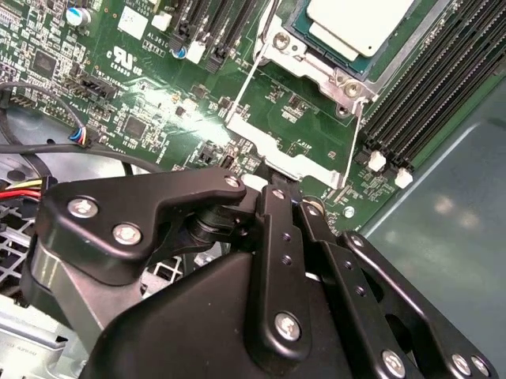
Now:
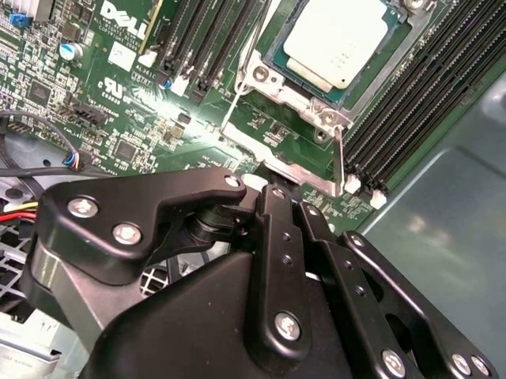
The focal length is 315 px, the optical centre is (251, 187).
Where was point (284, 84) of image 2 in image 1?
[306, 52]
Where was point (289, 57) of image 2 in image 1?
[313, 21]
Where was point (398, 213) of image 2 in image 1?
[422, 194]
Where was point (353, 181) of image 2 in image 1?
[378, 157]
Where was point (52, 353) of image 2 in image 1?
[58, 340]
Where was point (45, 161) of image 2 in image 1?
[49, 140]
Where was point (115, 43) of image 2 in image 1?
[126, 7]
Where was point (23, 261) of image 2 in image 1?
[26, 245]
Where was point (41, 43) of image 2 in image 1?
[46, 8]
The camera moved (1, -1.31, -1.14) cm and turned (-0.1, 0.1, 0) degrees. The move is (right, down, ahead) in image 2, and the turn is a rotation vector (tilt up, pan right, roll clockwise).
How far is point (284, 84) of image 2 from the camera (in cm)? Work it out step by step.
Same point in image 1: (306, 52)
Lens distortion: small
Without the rotation = (306, 52) rotated by (0.1, -0.1, 0) degrees = (305, 51)
Shift in y = 51 - 84 = -33 px
Pixels from centre = 51 - 187 = -136 px
Depth = (focal length * move down - pixels from centre * move ahead) / shift = (315 * (-1.31) - (-136) * (-1.14)) / (-33) = (-412.65 - 155.04) / (-33) = -567.69 / (-33) = 17.2 cm
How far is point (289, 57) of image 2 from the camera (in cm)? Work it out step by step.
Same point in image 1: (313, 21)
Lens distortion: small
Without the rotation = (313, 21) rotated by (0.1, -0.1, 0) degrees = (312, 20)
Shift in y = 20 - 57 = -37 px
Pixels from centre = 20 - 187 = -167 px
Depth = (focal length * move down - pixels from centre * move ahead) / shift = (315 * (-1.31) - (-167) * (-1.14)) / (-37) = (-412.65 - 190.38) / (-37) = -603.03 / (-37) = 16.3 cm
